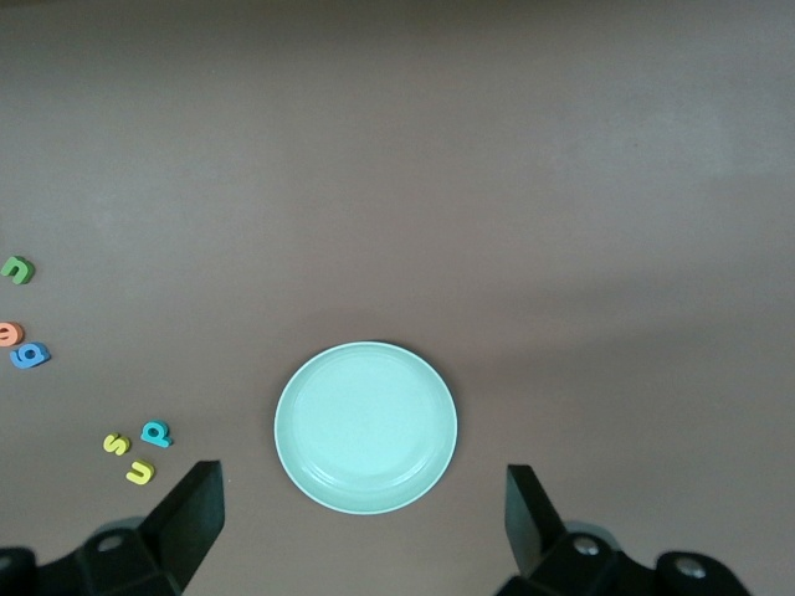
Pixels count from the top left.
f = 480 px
Could you tell me the width of the round mint-green plate @ (365,428) (inches)? Tell me briefly.
Looks like 8 inches.
Looking at this photo, what's the depth of the round mint-green plate @ (365,428) (inches)? Tell me briefly.
Somewhere near 21 inches.
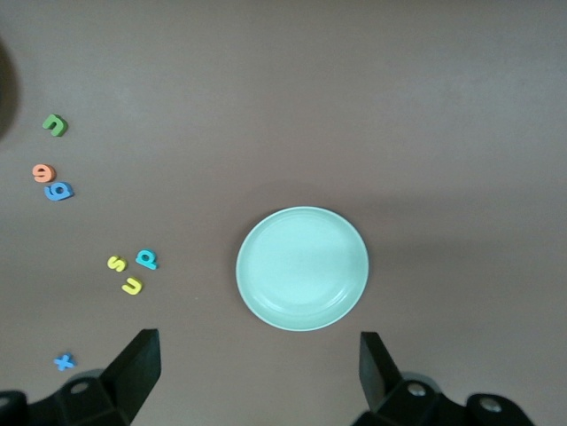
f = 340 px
Looking at this photo, what's the depth of the round mint-green plate @ (302,262) (inches)? Tell me briefly.
Somewhere near 21 inches.
